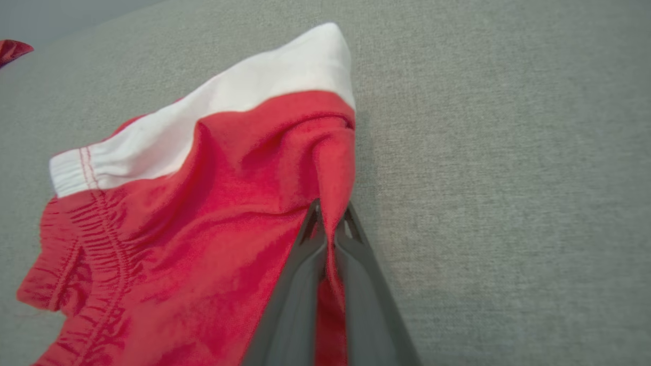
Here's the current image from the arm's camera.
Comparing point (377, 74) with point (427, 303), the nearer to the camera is point (427, 303).
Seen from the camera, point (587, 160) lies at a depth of 0.12m.
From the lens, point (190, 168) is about 0.11m away.
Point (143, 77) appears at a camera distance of 0.21m.
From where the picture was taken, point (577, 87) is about 0.13m away.
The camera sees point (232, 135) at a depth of 0.11m.
